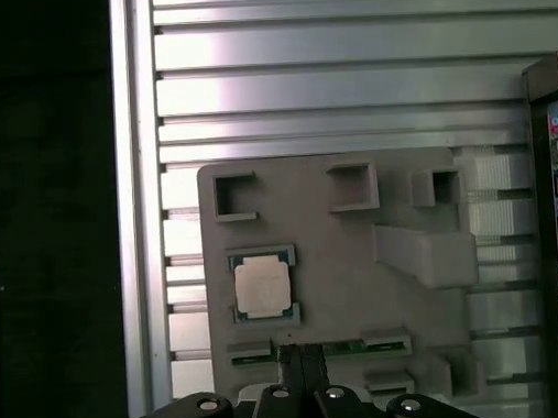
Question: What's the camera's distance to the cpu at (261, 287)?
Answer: Approximately 35.1 centimeters.

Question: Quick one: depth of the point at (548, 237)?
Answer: Approximately 36.3 centimeters.

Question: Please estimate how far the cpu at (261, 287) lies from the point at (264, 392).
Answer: Approximately 23.6 centimeters.

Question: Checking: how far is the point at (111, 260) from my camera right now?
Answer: Approximately 118.1 centimeters.

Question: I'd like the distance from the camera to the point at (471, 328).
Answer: Approximately 38.0 centimeters.

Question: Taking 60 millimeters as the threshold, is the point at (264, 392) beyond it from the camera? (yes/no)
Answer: Yes.

